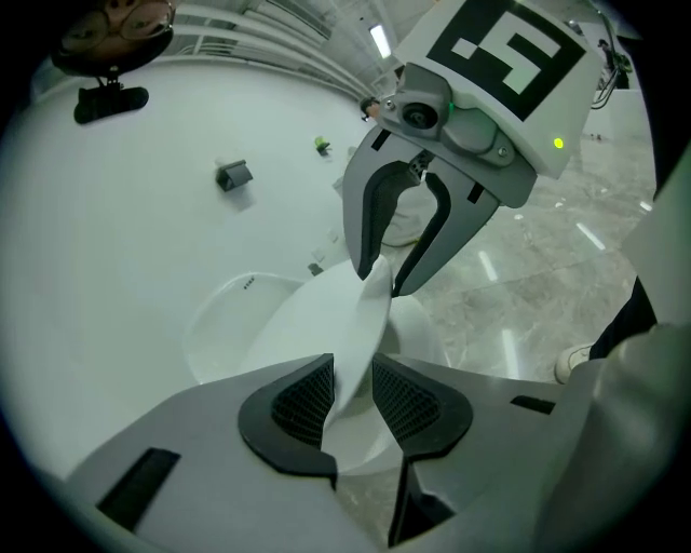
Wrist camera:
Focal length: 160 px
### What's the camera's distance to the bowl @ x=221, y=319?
Maybe 0.382 m.

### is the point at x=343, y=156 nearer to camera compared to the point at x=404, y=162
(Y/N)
N

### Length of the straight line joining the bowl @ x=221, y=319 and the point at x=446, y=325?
About 0.777 m.

